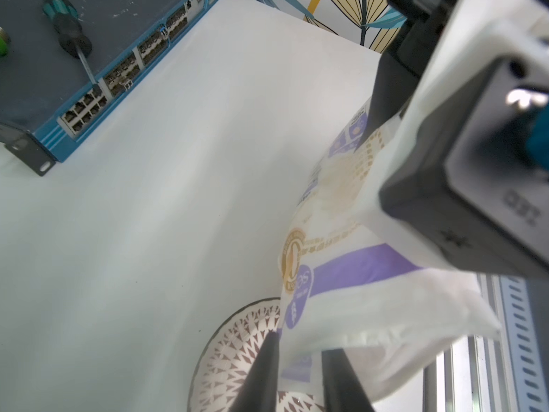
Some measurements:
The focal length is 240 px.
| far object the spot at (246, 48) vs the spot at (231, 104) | the spot at (246, 48) |
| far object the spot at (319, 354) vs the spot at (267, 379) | the spot at (319, 354) |
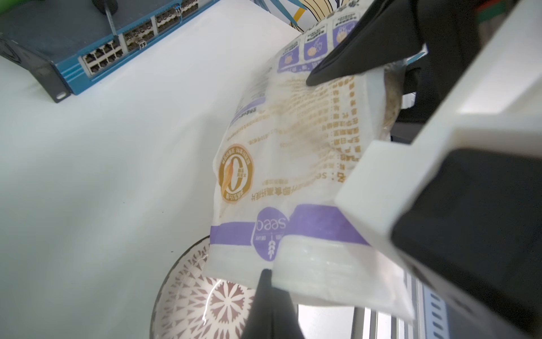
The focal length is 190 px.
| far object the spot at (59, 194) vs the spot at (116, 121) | the spot at (116, 121) |
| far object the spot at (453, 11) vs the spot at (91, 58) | the spot at (91, 58) |
